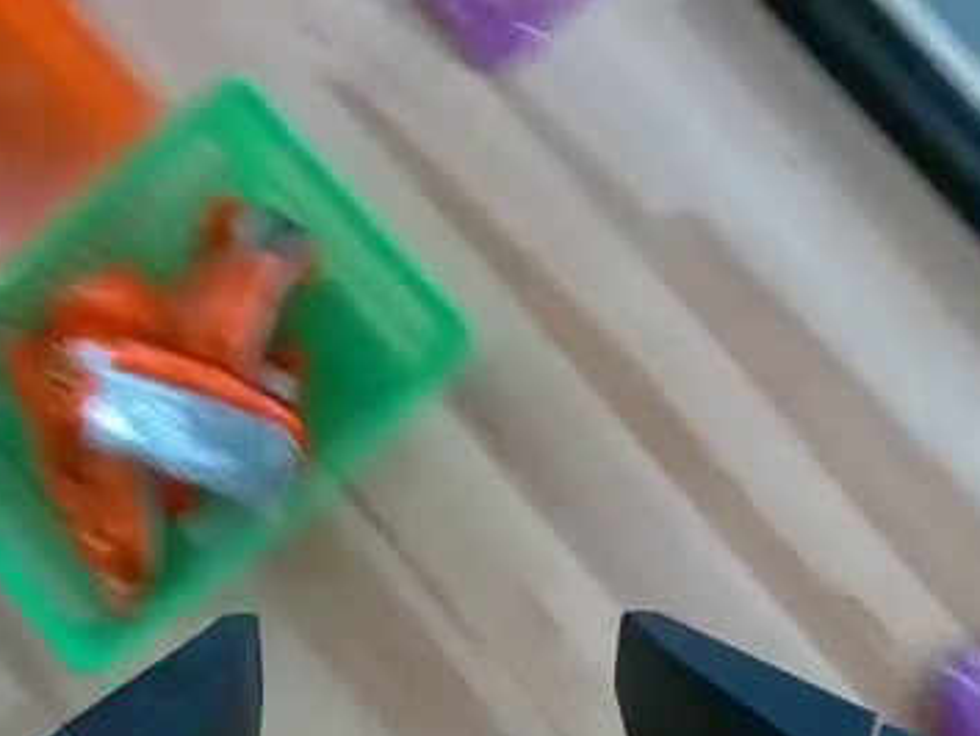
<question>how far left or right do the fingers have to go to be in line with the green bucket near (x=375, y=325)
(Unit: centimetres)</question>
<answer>Left by 1.1 cm.</answer>
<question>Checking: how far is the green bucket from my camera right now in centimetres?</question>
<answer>Approx. 31.3 cm.</answer>
